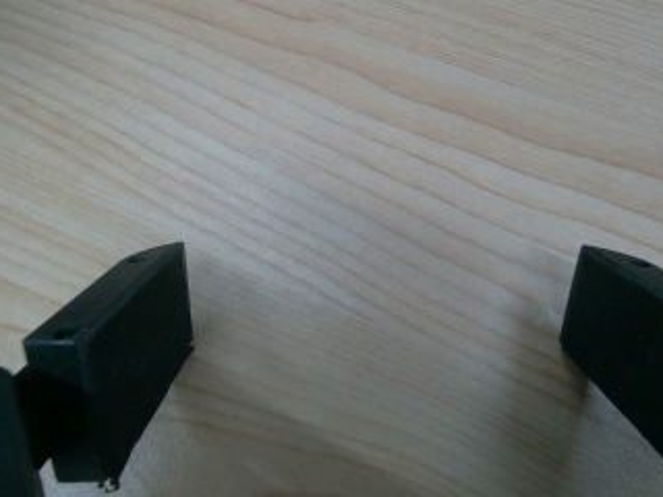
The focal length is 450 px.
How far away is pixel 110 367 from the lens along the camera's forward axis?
62mm

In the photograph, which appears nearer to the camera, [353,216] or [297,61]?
[353,216]

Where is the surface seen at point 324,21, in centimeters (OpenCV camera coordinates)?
(-0.2, -7.6, 15.0)

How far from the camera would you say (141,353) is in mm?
70

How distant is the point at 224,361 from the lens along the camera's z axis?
0.10 meters

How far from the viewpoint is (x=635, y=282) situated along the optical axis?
72 millimetres

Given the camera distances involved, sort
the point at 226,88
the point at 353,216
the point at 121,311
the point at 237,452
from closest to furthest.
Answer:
1. the point at 121,311
2. the point at 237,452
3. the point at 353,216
4. the point at 226,88

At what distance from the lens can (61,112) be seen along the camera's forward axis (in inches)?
5.18

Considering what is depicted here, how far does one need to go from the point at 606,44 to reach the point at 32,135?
7.02 inches

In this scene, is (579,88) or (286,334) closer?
(286,334)

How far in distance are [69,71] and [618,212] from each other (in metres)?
0.16

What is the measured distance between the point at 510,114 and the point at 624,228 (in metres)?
0.04

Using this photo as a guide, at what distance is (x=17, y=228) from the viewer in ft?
0.37

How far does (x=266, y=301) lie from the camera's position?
0.10 m

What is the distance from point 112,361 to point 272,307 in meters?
0.04

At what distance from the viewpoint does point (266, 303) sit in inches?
4.09

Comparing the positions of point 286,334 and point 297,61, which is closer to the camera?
point 286,334

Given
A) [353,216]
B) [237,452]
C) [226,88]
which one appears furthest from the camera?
[226,88]

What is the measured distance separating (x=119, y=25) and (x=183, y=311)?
11.4cm

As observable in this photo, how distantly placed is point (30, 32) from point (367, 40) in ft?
0.37

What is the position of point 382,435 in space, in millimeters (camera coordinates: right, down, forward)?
(10, 38, 91)

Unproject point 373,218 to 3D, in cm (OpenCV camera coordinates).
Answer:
(1.1, -0.8, 11.4)

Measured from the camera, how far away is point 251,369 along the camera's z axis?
0.10 metres
